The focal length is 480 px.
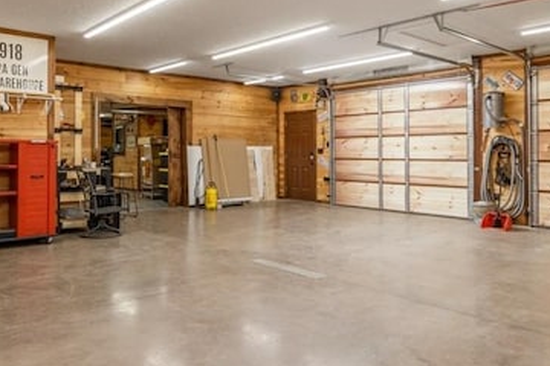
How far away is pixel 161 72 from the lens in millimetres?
9359

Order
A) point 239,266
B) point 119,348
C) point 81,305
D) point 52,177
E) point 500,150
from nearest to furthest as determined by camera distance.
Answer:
point 119,348
point 81,305
point 239,266
point 52,177
point 500,150

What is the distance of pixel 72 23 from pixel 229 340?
4.69 metres

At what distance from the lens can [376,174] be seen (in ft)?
32.4

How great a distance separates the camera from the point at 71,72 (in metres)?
8.29

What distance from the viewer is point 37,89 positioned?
6.31 metres

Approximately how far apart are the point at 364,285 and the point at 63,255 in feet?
11.1

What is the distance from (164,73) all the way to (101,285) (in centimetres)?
617

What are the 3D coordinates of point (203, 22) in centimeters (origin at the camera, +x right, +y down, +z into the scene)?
(-90, -204, 585)

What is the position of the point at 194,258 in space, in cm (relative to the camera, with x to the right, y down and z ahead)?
(-89, 82, 532)

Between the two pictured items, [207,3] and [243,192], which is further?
[243,192]

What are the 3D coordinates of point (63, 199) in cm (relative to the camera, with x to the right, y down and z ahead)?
(-297, 21, 666)

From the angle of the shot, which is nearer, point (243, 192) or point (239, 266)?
point (239, 266)

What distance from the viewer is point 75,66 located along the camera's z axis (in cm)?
832

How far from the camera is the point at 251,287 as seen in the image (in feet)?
13.8

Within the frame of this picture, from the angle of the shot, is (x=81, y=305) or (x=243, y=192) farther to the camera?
(x=243, y=192)

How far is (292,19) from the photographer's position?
5.77 m

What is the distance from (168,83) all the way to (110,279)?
600 cm

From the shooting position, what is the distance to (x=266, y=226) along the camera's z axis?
7.58m

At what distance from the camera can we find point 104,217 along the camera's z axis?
23.3 feet

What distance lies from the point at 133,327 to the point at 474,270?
3.32m

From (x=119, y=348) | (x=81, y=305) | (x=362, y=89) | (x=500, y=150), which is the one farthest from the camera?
(x=362, y=89)

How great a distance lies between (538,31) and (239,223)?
514 cm
